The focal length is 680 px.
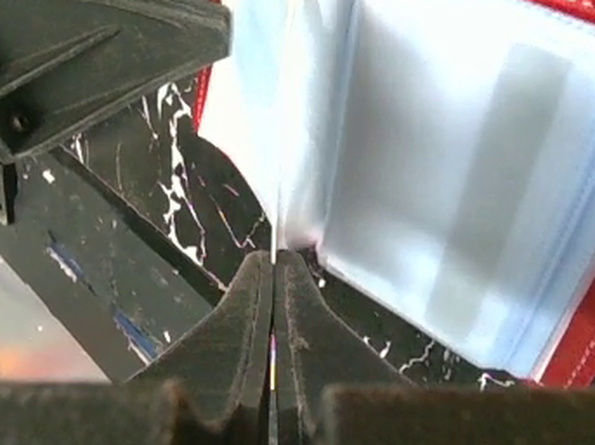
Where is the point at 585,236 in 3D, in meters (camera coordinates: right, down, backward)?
(0.060, 0.003, -0.142)

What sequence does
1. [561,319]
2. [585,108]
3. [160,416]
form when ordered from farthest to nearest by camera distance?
[561,319] > [585,108] > [160,416]

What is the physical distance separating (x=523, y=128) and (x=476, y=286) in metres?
0.044

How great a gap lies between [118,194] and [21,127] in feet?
0.396

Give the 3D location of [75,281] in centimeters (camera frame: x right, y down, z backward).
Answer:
(-12.8, 3.4, -39.2)

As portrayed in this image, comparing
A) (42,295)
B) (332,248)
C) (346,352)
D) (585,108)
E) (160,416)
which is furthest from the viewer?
(42,295)

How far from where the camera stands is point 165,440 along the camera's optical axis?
0.033 m

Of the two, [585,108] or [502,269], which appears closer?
[585,108]

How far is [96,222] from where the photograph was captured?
0.356 metres

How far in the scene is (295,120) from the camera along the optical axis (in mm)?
175

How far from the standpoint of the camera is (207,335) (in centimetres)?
9.6

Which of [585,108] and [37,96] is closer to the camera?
[585,108]

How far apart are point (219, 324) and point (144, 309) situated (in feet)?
0.843

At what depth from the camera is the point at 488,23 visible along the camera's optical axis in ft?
0.441

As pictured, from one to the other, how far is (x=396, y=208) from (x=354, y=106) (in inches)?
1.10

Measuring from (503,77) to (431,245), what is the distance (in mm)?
49

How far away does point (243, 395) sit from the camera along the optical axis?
0.074 meters

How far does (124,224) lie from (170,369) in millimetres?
262

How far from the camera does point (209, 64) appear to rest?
0.213 meters

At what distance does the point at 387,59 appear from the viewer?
0.511 ft

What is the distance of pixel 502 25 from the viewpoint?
5.22 inches

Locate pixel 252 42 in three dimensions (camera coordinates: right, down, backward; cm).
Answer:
(-1.3, -5.3, -19.5)

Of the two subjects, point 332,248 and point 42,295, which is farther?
point 42,295
